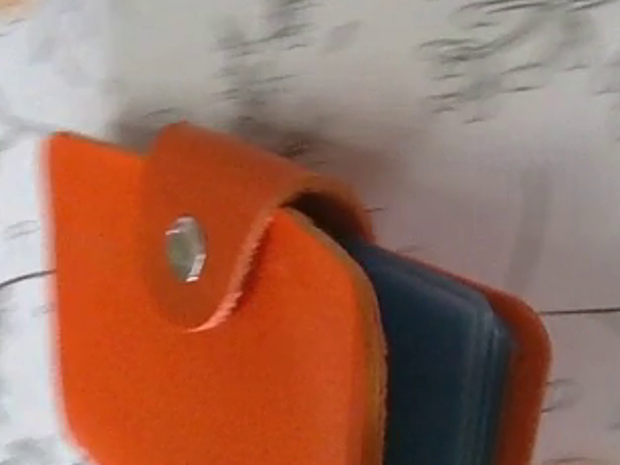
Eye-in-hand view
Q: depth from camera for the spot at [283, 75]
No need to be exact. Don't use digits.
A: Thirteen centimetres
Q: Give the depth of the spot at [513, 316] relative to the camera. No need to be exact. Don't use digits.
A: Ten centimetres
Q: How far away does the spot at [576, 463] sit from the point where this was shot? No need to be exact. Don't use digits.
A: Twelve centimetres
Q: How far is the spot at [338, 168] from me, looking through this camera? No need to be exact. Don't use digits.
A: Thirteen centimetres
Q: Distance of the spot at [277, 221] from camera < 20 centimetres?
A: Yes
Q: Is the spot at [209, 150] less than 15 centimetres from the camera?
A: Yes
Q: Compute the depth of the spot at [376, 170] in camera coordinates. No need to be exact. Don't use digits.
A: Thirteen centimetres
